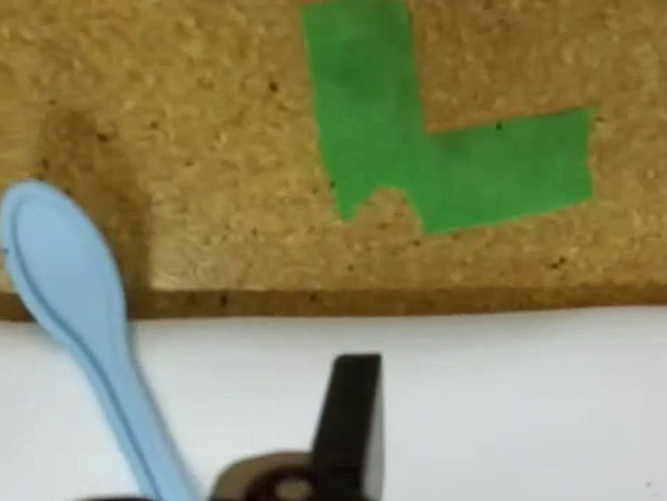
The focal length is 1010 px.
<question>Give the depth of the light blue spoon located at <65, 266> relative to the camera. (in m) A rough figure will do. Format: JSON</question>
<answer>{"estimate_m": 0.22}</answer>
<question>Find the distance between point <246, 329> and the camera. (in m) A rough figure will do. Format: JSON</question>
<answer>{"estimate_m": 0.23}</answer>
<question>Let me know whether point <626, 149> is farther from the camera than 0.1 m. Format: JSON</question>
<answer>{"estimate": true}</answer>
